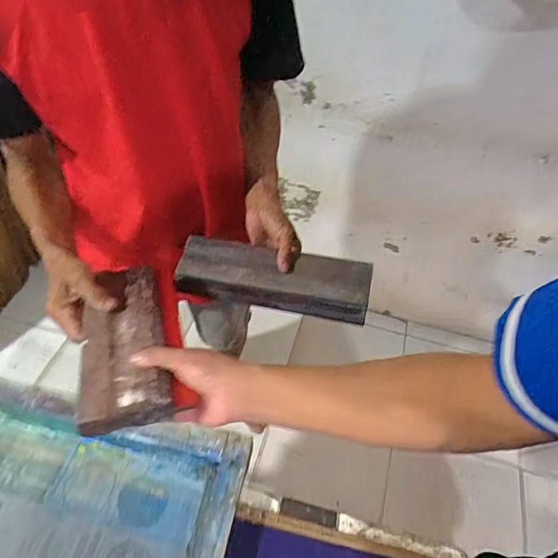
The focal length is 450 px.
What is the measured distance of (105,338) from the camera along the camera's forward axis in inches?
21.09

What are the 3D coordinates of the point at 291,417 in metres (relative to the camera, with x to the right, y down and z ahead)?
(0.012, 0.139, 0.452)

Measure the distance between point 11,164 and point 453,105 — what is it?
3.135ft

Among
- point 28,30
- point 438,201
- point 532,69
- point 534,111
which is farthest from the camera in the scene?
point 438,201

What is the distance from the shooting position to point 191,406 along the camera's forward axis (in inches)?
18.42

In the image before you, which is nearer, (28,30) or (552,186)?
(28,30)

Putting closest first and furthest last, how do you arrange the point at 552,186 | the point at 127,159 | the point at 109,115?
the point at 109,115 < the point at 127,159 < the point at 552,186

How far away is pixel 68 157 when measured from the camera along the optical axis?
703 mm

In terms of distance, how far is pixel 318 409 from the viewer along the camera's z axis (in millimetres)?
441

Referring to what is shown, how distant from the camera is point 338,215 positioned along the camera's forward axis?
160.5cm

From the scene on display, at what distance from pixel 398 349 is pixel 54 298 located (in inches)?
60.17

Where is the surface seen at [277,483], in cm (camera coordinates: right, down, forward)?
(-0.5, 65.1, 143.1)

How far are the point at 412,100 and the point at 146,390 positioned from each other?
110.0cm

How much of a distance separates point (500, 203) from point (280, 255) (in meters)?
1.018

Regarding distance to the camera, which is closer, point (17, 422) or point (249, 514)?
point (249, 514)

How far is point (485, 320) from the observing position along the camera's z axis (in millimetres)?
1742

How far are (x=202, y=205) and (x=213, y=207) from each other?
0.062ft

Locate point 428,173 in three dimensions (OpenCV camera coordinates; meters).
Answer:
(0.455, -0.321, 1.366)

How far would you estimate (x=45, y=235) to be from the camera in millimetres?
641

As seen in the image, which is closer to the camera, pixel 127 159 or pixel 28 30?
pixel 28 30

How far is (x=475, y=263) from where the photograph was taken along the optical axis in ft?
5.388

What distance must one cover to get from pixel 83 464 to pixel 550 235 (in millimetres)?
1448

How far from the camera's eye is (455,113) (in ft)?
3.642
